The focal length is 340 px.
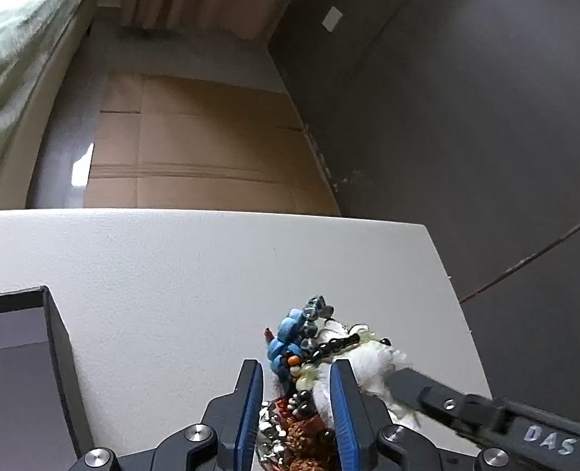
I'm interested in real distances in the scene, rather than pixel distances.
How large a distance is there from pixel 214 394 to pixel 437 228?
25.31 inches

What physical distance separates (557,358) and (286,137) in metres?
0.959

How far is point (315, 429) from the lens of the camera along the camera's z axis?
0.131 metres

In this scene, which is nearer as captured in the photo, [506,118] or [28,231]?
[28,231]

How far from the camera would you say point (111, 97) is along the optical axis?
33.76 inches

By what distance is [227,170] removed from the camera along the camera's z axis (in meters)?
0.871

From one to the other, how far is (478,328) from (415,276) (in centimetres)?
43.3

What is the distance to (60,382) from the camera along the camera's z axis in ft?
0.270

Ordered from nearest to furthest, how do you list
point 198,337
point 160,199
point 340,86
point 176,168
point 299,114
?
point 198,337
point 160,199
point 176,168
point 340,86
point 299,114

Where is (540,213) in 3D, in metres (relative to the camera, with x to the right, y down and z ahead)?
(0.440, -0.055, 0.475)

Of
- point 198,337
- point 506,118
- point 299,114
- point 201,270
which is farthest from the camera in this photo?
point 299,114

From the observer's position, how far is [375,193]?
84.8 cm

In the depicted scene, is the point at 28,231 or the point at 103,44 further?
the point at 103,44

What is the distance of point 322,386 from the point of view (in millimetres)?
145

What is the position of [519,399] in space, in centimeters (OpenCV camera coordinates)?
(43.6, 29.2, 46.6)

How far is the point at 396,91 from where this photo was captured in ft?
2.558

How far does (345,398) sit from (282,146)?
3.270 ft

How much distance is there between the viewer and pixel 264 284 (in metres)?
0.203

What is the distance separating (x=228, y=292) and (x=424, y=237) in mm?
199

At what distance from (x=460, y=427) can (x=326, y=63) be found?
114.6cm

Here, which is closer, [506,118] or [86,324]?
[86,324]

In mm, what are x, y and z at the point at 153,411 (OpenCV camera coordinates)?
(-66, 82, 135)

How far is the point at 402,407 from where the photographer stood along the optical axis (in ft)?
0.491
